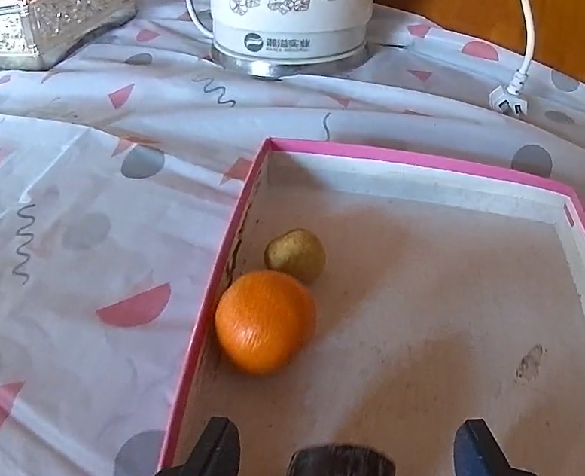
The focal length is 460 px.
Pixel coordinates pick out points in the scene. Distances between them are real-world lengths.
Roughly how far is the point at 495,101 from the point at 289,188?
8.07 inches

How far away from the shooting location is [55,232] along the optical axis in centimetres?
24.9

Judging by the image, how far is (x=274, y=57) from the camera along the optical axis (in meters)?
0.383

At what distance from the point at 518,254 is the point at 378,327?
100 millimetres

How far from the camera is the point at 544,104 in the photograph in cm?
39.6

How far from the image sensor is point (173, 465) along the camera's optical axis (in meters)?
0.134

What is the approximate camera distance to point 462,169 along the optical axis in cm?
25.3

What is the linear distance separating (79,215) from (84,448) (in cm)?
14.7

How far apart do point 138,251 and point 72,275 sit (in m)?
0.038

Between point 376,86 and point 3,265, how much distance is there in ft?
0.938

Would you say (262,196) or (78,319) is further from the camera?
(262,196)

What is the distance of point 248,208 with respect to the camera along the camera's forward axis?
0.751 feet

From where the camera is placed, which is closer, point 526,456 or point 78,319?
point 526,456

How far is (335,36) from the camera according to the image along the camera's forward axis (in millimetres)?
378

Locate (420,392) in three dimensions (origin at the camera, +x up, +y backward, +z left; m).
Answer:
(-0.063, -0.177, -0.052)

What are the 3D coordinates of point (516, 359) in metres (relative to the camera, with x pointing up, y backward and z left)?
(-0.054, -0.189, -0.102)

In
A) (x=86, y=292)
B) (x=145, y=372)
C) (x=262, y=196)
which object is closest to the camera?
(x=145, y=372)

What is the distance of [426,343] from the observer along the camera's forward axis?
0.195 m

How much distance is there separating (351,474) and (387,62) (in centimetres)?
39.0

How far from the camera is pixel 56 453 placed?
0.155 meters

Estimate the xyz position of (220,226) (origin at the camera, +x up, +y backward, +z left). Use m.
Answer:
(0.007, -0.250, 0.039)

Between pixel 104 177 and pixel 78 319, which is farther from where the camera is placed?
pixel 104 177

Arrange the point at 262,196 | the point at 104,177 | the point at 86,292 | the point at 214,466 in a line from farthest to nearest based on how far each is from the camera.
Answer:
1. the point at 104,177
2. the point at 262,196
3. the point at 86,292
4. the point at 214,466
